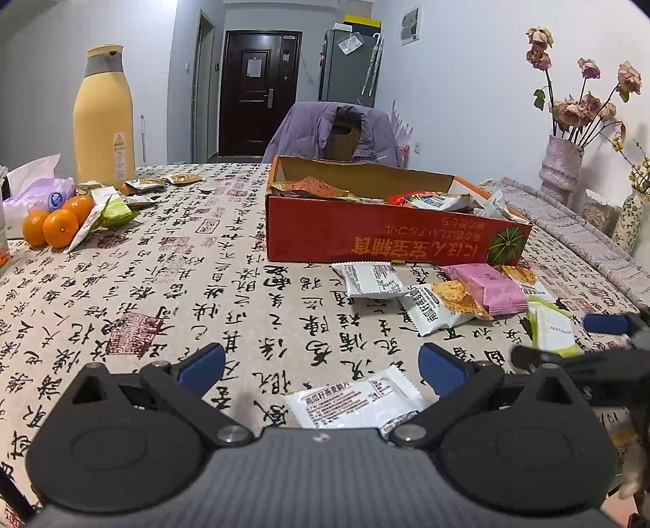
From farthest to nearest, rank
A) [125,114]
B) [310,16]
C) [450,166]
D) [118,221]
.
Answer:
[310,16] > [450,166] > [125,114] > [118,221]

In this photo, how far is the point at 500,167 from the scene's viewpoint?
43.35 inches

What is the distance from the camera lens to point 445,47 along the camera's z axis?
4.479 feet

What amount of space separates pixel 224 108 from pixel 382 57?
2666 millimetres

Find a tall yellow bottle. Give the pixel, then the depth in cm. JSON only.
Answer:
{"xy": [104, 118], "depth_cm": 40.6}

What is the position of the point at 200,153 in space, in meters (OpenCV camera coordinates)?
(-1.607, -1.548, 3.576)

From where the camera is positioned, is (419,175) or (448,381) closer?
(448,381)

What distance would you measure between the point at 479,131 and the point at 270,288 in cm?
143.2

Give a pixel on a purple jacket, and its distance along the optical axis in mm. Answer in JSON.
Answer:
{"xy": [308, 128], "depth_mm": 1180}

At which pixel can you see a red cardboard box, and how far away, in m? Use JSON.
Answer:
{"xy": [386, 240], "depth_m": 0.306}

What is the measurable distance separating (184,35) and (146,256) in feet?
10.07

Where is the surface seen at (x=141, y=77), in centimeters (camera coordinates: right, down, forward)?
(-159.7, -170.8, 191.6)

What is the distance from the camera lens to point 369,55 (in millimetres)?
2503

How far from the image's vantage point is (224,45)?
349.8 cm

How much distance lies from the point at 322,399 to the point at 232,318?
10.4 cm

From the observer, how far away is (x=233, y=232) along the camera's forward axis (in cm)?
36.3

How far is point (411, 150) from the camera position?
2022mm

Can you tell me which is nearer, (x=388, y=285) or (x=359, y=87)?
(x=388, y=285)

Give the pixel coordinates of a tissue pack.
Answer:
(37, 187)

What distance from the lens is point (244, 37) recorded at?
349.5 centimetres

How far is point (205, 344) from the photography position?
201mm
